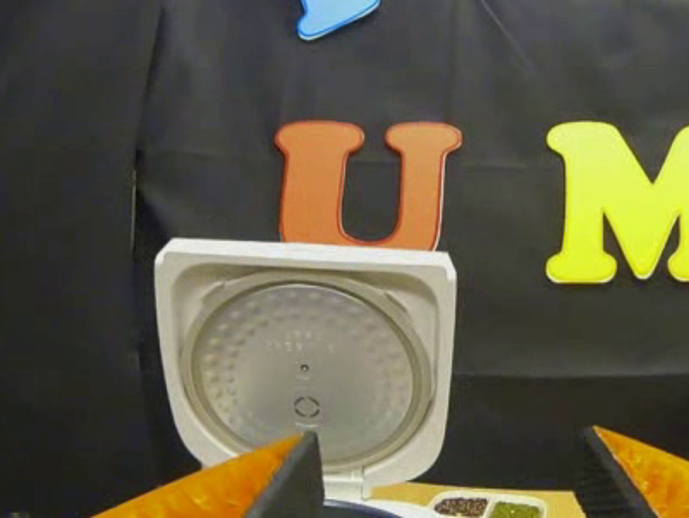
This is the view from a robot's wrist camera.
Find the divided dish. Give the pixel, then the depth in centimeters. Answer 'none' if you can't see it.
[492, 515], 63.1cm
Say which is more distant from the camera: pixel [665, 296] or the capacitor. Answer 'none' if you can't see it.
none
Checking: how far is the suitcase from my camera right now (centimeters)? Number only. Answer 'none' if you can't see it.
none
